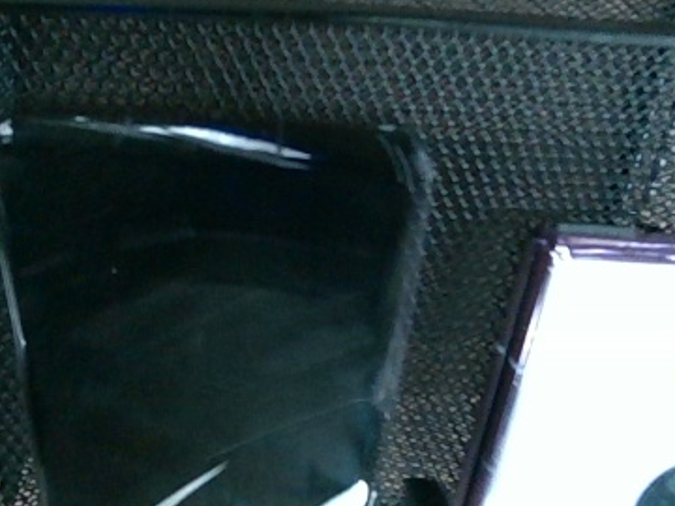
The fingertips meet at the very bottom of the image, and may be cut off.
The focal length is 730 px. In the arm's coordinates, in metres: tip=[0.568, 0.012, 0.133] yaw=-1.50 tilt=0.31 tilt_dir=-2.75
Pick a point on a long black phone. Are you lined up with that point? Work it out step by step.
Long black phone: at (199, 379)
Going straight down, the gripper lands at: (202, 495)
Error right in the picture ≈ 0.000 m
Error up in the picture ≈ 0.037 m
Picture right, in the arm's axes = (cos(yaw), sin(yaw)) = (cos(-1.50), sin(-1.50)) = (0.071, -0.997)
Picture up, in the arm's axes = (-sin(yaw), cos(yaw)) = (0.997, 0.071)
Move = error right * picture right + error up * picture up = 0.000 * (0.071, -0.997) + 0.037 * (0.997, 0.071) = (0.037, 0.003) m
Target = tip + move = (0.568, 0.012) + (0.037, 0.003) = (0.605, 0.015) m
Length of the move = sqrt(0.037^2 + 0.003^2) = 0.037 m
Lined up (within 0.02 m)? 0.037 >= 0.02, so no
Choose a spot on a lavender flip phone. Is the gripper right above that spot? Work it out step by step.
Lavender flip phone: at (659, 426)
Going straight down, the gripper lands at: (202, 495)
Error right in the picture ≈ 0.100 m
Error up in the picture ≈ 0.018 m
Picture right, in the arm's axes = (cos(yaw), sin(yaw)) = (cos(-1.50), sin(-1.50)) = (0.071, -0.997)
Picture up, in the arm's axes = (-sin(yaw), cos(yaw)) = (0.997, 0.071)
Move = error right * picture right + error up * picture up = 0.100 * (0.071, -0.997) + 0.018 * (0.997, 0.071) = (0.025, -0.098) m
Target = tip + move = (0.568, 0.012) + (0.025, -0.098) = (0.593, -0.086) m
Length of the move = sqrt(0.025^2 + (-0.098)^2) = 0.101 m
Lined up (within 0.02 m)? 0.101 >= 0.02, so no
